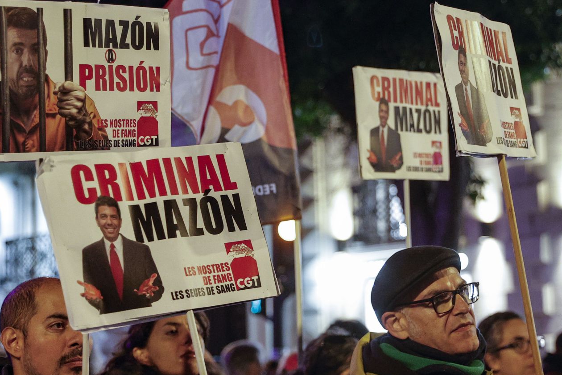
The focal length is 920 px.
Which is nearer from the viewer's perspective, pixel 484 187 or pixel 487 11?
pixel 487 11

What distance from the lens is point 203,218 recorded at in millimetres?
3442

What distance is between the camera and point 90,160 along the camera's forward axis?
3199mm

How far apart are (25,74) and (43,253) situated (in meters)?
21.8

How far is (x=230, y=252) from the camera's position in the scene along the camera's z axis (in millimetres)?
3451

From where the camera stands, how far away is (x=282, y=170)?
5504 mm

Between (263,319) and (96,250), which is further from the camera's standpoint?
(263,319)

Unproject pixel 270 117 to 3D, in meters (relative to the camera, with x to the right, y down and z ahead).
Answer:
(-0.06, -0.43, 5.62)

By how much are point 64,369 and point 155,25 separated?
4.94 ft

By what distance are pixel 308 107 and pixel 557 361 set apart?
7.49 meters

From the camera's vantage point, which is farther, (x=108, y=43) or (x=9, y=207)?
(x=9, y=207)

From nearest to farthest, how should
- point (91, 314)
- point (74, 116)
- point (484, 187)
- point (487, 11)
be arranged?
point (91, 314)
point (74, 116)
point (487, 11)
point (484, 187)

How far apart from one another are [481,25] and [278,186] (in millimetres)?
1786

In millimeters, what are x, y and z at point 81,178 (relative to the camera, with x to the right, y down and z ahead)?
(-689, -30, 3168)

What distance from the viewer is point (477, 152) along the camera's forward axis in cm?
382

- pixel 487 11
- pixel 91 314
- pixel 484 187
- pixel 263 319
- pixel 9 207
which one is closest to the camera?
pixel 91 314

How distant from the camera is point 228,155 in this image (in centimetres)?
353

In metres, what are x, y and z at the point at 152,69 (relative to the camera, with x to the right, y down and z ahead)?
(-0.54, -0.50, 3.88)

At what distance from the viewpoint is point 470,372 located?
3.30 meters

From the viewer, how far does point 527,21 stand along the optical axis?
10695mm

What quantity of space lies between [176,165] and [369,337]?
3.40ft

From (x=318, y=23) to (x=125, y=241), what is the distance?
8.29m

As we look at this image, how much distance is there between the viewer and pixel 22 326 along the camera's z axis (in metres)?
3.26
